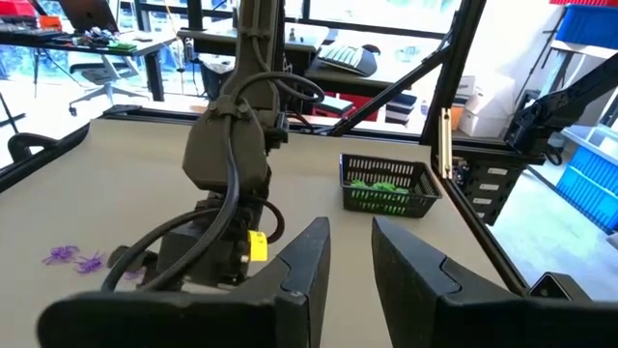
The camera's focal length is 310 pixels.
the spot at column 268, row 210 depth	48.7 cm
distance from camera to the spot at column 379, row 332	33.0 cm
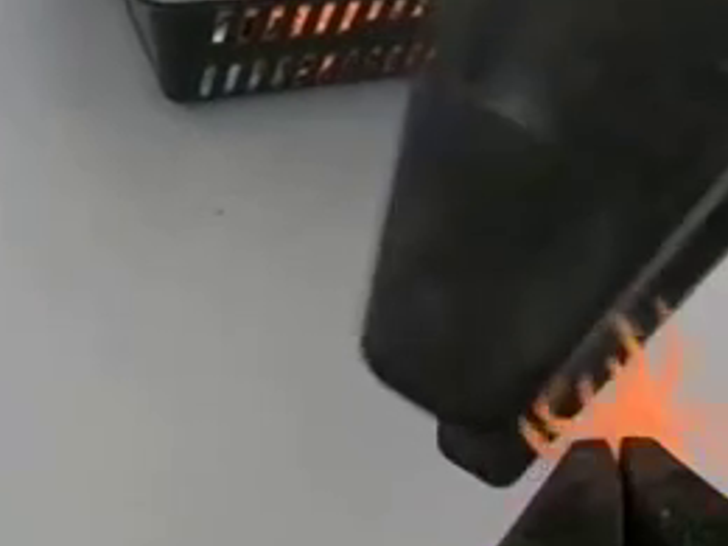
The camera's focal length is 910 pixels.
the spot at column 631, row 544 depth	8.0 cm
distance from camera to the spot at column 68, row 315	23.3 cm
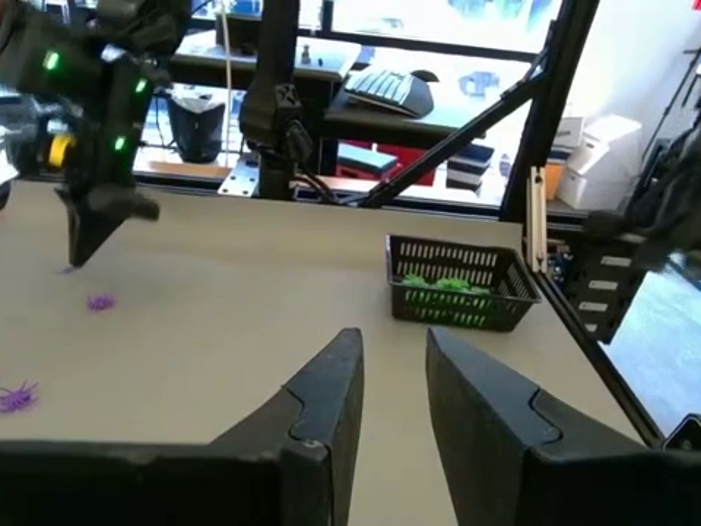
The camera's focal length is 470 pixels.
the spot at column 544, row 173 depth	67.4 cm
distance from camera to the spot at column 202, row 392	38.9 cm
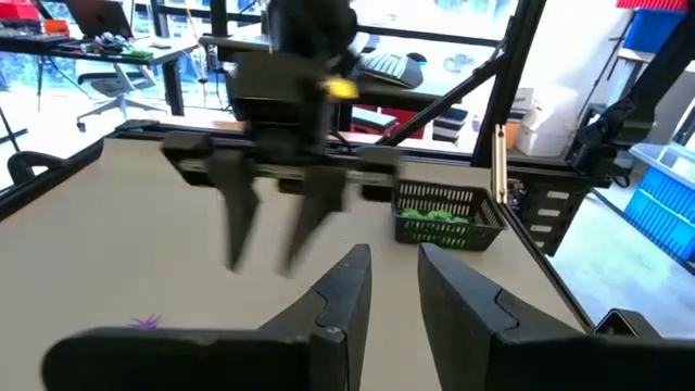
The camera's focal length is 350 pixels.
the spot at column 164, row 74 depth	209.6 cm
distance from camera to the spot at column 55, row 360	3.7 cm
